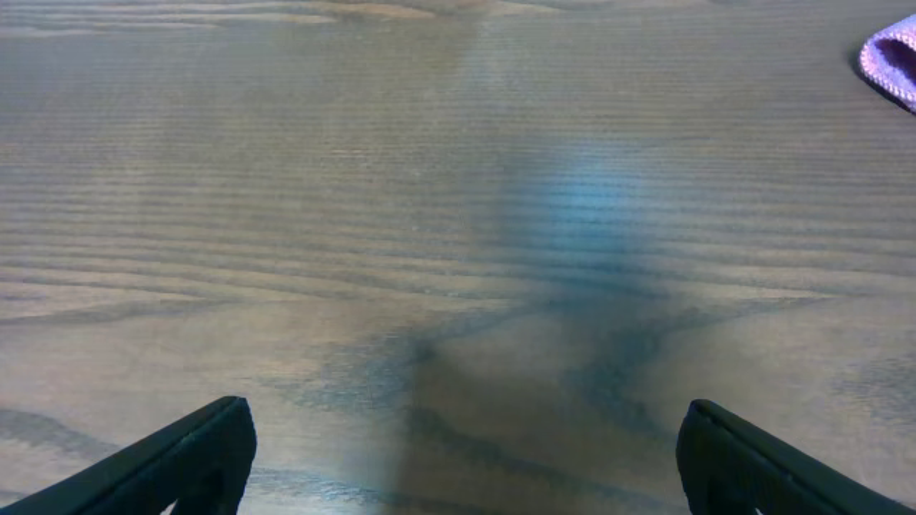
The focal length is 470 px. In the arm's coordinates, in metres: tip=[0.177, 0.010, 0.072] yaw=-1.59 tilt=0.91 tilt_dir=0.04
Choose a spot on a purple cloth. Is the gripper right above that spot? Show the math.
Purple cloth: at (889, 50)
Spot straight below the gripper: (473, 449)
Error right in the image ≈ 0.209 m
Error up in the image ≈ 0.185 m
Image right, in the arm's axes = (cos(yaw), sin(yaw)) = (cos(-1.59), sin(-1.59)) = (-0.019, -1.000)
Image up, in the arm's axes = (-sin(yaw), cos(yaw)) = (1.000, -0.019)
Move = error right · image right + error up · image up = 0.209 · (-0.019, -1.000) + 0.185 · (1.000, -0.019) = (0.181, -0.213) m
Goal = tip + move = (0.177, 0.010) + (0.181, -0.213) = (0.358, -0.203) m
Distance to move = √(0.181² + (-0.213)²) = 0.280 m
Lined up (within 0.02 m)? 0.280 ≥ 0.02, so no
